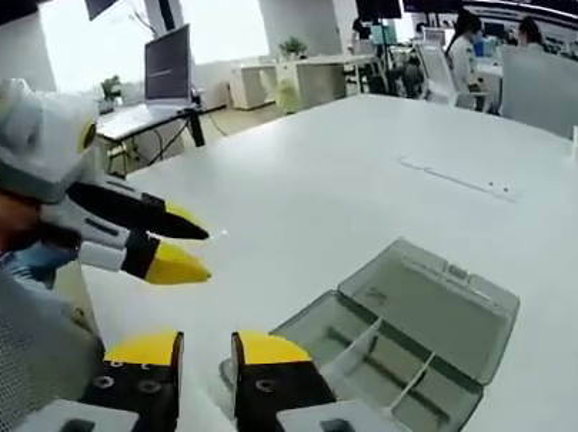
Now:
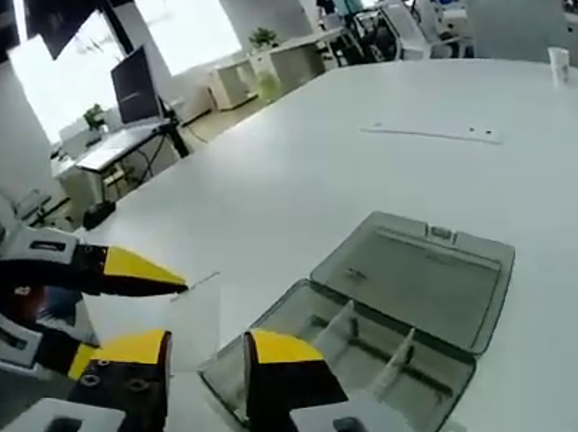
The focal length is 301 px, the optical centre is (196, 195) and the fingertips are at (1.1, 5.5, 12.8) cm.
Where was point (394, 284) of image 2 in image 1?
[413, 310]
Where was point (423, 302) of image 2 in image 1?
[438, 331]
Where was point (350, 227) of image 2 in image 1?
[375, 250]
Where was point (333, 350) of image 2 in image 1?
[349, 364]
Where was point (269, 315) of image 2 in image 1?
[296, 320]
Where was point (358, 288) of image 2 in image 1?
[381, 308]
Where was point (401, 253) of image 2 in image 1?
[420, 283]
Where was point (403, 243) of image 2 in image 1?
[421, 275]
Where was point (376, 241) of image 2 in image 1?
[397, 268]
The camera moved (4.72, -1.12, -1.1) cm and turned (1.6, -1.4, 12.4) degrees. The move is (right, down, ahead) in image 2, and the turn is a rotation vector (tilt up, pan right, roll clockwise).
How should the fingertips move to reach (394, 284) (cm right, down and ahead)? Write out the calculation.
In image 1: (413, 310)
Lens distortion: too large to triangulate
Estimated depth ≈ 20.0 cm
Right of the camera ≈ 16.2 cm
Down from the camera ≈ 7.3 cm
Offset = (right, down, depth) - fingertips = (16.2, 7.3, 20.0) - (1.1, 5.5, 12.8) = (15.1, 1.8, 7.2) cm
Between the fingers? no
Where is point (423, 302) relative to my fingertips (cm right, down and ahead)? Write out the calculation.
In image 1: (438, 331)
Lens distortion: too large to triangulate
Estimated depth ≈ 16.7 cm
Right of the camera ≈ 16.9 cm
Down from the camera ≈ 8.1 cm
Offset = (right, down, depth) - fingertips = (16.9, 8.1, 16.7) - (1.1, 5.5, 12.8) = (15.8, 2.6, 3.9) cm
Between the fingers? no
